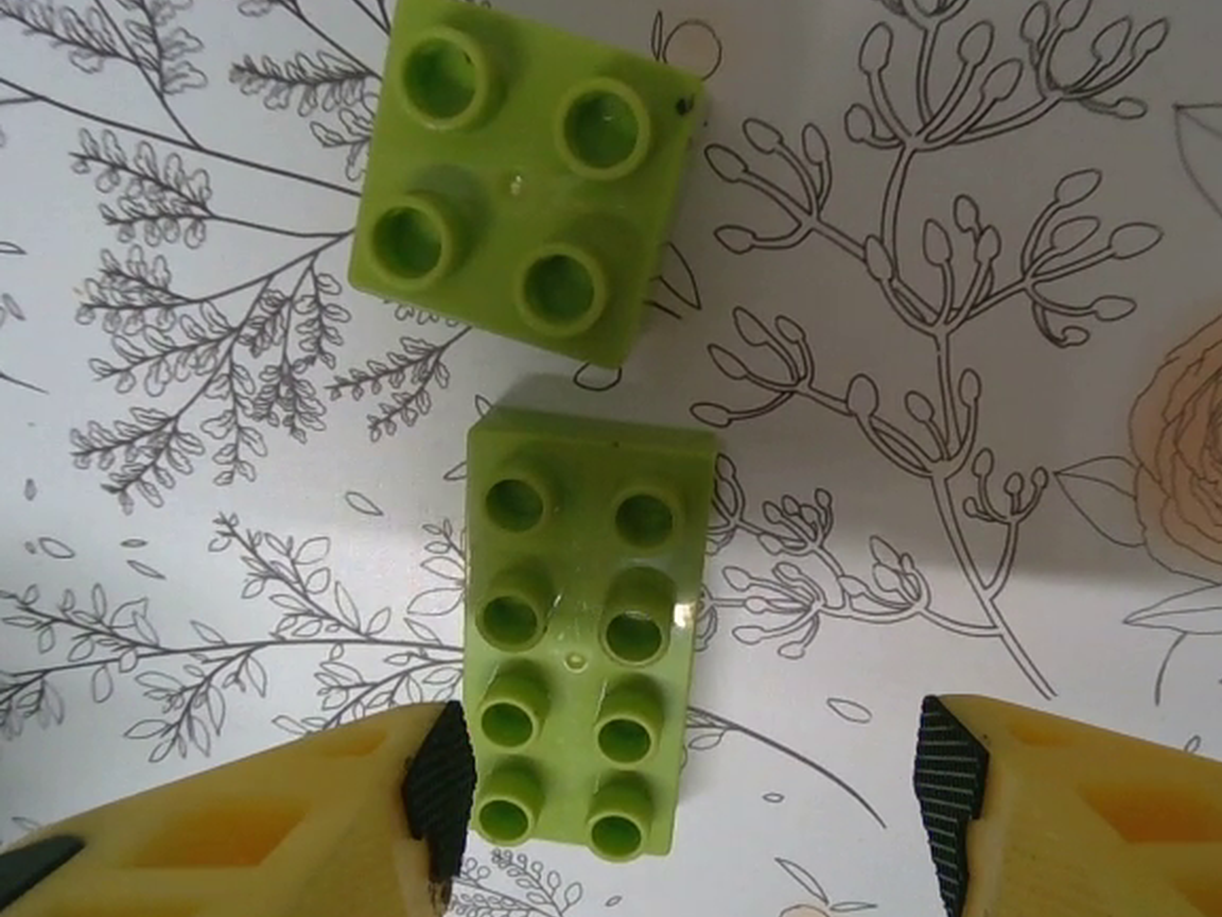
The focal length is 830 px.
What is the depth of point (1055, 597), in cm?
11.5
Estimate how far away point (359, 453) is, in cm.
11.6
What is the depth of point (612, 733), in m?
0.115
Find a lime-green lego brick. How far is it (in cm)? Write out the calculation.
Pixel: (512, 211)
Edges: (374, 133), (667, 226)
Size in pixels = √((667 - 374)² + (226 - 133)²) = 307 px
Physical size ≈ 3.1 cm
Depth = focal length · physical size / size in pixels = 830 · 3.1 / 307 = 8.4 cm
